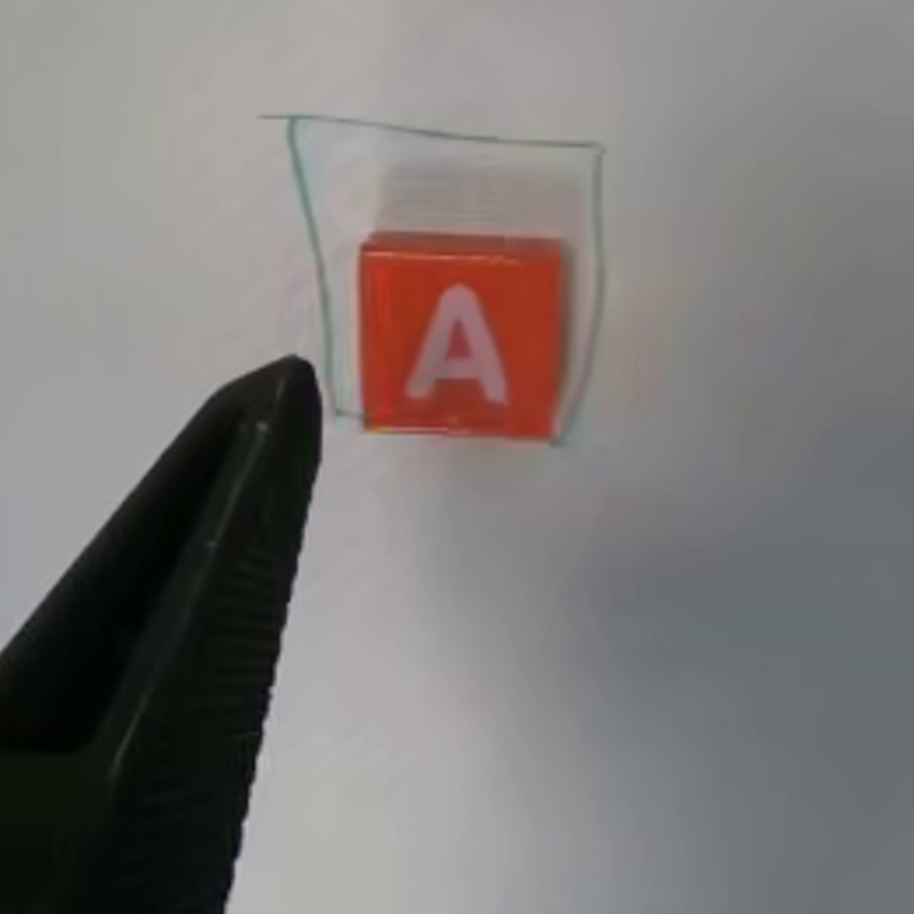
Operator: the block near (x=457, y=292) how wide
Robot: 3 cm
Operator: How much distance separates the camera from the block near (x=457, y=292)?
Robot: 17 cm
